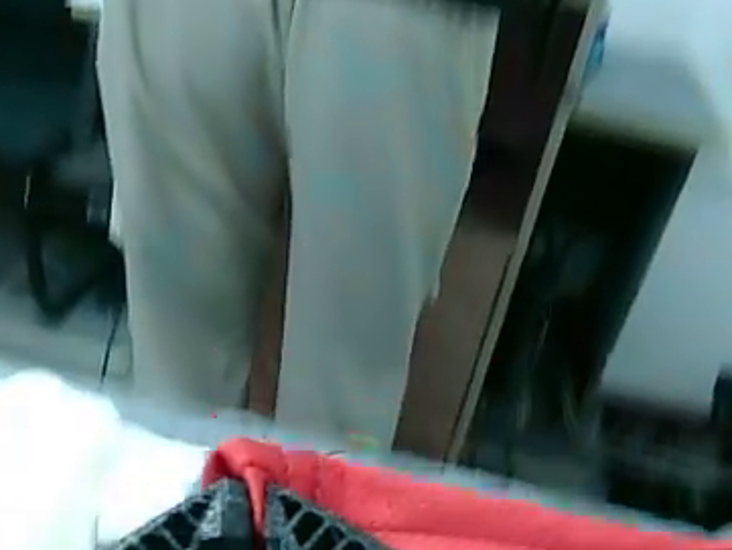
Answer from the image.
For the surface at 335,408 and the surface at 605,104, which is farther from the camera? Return JSON. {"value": "surface at 605,104"}
What distance is the surface at 597,177 from the camera at, in centimetres? A rough figure will do. Return JSON. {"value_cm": 122}
From the camera, how far is the surface at 187,177, in centimetres? A rough figure will do. Return JSON. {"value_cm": 76}
Give me the difference in range between the surface at 576,417 and the surface at 720,106, the first being farther. Report lengths in centimetres. A rough figure will do. Return JSON. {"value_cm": 19}
Estimate how far from the lens the surface at 213,197 is. Report lengths in centimetres. A rough figure will do. Return JSON. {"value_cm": 77}
